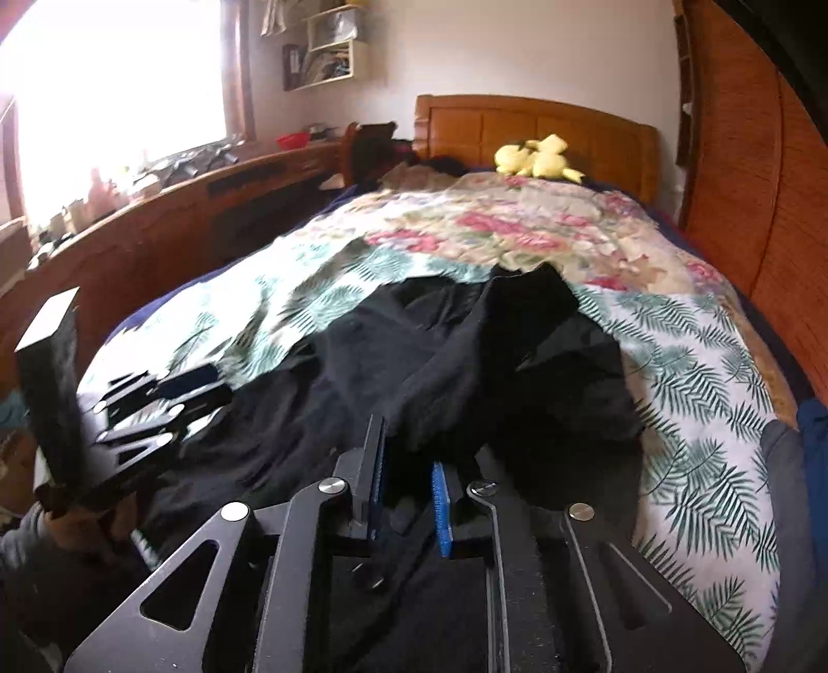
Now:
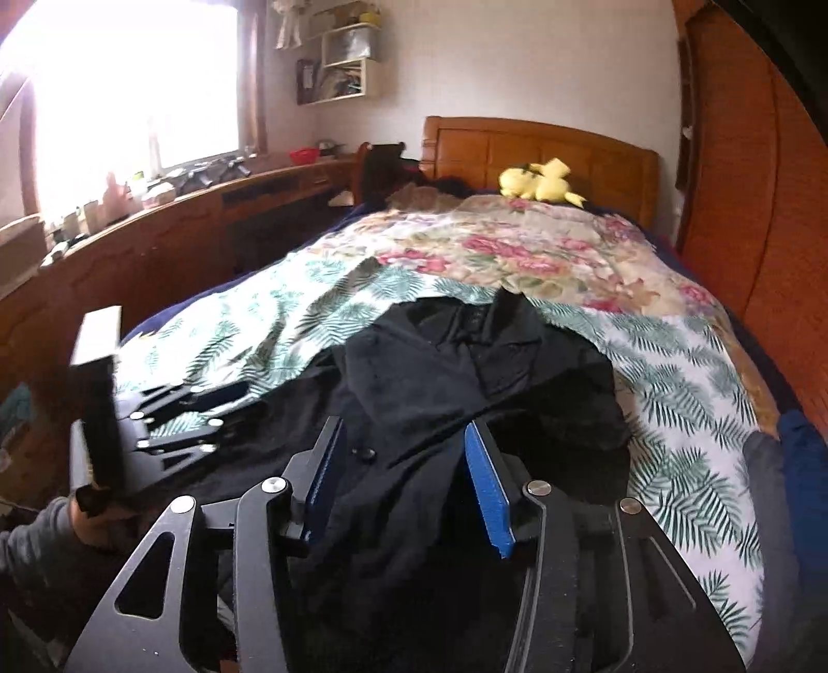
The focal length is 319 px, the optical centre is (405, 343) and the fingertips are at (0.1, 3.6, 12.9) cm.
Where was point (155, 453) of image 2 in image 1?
[112, 447]
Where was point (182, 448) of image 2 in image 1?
[138, 440]
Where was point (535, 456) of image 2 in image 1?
[540, 447]
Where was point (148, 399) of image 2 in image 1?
[113, 389]
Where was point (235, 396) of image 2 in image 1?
[201, 383]
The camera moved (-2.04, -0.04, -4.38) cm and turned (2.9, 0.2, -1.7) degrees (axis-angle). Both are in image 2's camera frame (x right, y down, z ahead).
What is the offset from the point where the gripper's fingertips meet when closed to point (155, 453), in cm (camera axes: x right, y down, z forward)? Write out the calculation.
Same point in image 1: (112, 447)
Lens distortion: too large to triangulate
Estimated depth ≈ 15.8 cm
Right of the camera ≈ -17.1 cm
Down from the camera ≈ 7.5 cm
Offset = (right, down, depth) − fingertips = (-17.1, 7.5, 15.8) − (0.1, 3.6, 12.9) = (-17.2, 3.9, 2.9) cm
Would closing now pinch that exact spot? no
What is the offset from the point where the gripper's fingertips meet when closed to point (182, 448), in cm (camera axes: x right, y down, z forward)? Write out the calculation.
Same point in image 1: (138, 440)
Lens distortion: too large to triangulate
Estimated depth ≈ 17.4 cm
Right of the camera ≈ -15.6 cm
Down from the camera ≈ 7.3 cm
Offset = (right, down, depth) − fingertips = (-15.6, 7.3, 17.4) − (0.1, 3.6, 12.9) = (-15.7, 3.7, 4.5) cm
Would closing now pinch that exact spot? no
